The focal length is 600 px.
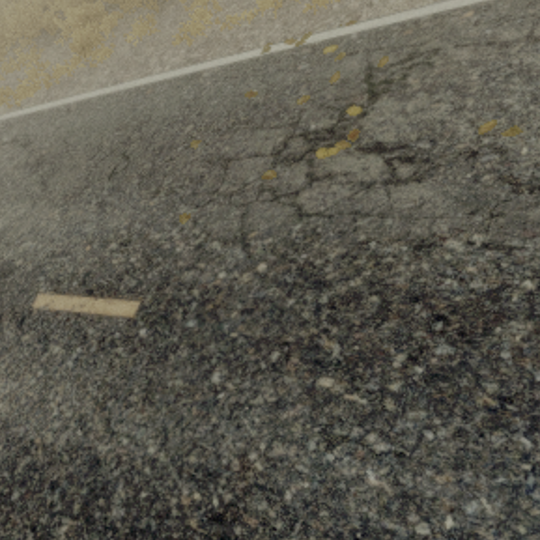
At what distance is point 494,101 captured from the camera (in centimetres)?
519

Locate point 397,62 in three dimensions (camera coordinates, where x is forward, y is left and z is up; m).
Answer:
(6.02, -1.11, 1.92)

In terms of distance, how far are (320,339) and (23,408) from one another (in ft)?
9.58

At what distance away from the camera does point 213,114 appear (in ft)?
22.4

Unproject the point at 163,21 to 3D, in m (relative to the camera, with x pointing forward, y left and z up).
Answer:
(9.35, 1.71, 3.87)

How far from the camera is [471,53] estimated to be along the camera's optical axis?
5663mm

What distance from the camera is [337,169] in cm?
544

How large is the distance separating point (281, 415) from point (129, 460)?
1276 millimetres

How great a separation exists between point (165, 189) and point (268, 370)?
2.70 metres

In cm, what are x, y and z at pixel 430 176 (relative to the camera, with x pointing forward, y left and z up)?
(496, -117, 70)

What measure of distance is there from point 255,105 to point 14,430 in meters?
4.17

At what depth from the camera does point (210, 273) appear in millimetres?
5309

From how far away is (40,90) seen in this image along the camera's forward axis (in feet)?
33.0

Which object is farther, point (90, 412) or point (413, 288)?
point (90, 412)

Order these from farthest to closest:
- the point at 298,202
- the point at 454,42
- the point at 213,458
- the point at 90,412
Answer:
1. the point at 454,42
2. the point at 298,202
3. the point at 90,412
4. the point at 213,458

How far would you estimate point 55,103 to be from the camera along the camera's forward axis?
9.11 metres

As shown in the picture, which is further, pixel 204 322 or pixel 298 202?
pixel 298 202

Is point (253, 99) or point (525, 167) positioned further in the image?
point (253, 99)

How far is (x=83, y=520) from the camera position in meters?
4.37

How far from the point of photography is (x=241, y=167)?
602 cm

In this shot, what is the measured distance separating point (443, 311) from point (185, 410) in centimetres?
197

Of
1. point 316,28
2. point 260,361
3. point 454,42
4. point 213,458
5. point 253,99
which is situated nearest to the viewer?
point 213,458

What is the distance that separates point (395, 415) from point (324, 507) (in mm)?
720
